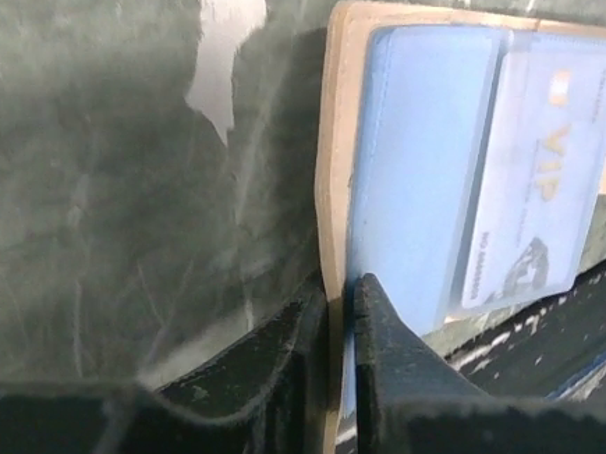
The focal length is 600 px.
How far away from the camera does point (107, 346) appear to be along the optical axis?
139 mm

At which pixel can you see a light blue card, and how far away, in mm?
(420, 166), 159 mm

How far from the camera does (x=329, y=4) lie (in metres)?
0.138

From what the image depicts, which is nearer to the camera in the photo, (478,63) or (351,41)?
(351,41)

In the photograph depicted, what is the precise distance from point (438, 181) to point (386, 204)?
20 mm

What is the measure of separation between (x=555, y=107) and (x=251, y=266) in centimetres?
11.1

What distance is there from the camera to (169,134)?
0.128m

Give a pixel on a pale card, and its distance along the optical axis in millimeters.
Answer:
[545,194], 202 millimeters

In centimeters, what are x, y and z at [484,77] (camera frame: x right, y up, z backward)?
(5.0, 4.1, -16.1)

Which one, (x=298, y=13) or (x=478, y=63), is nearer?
(x=298, y=13)

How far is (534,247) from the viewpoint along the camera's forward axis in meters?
0.210

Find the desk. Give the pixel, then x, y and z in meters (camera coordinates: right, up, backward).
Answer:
(31,82), at (-0.047, 0.025, -0.110)

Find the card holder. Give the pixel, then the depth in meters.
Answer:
[335,126], 0.136 meters

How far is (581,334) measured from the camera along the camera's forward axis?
289 millimetres

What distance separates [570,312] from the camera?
273 millimetres

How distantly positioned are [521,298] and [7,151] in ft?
0.572

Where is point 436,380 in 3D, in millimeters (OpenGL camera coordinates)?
(18, -21, -80)

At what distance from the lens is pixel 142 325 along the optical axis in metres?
0.142

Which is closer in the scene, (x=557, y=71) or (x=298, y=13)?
(x=298, y=13)

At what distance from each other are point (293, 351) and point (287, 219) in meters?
0.064

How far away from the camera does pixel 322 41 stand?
0.461ft
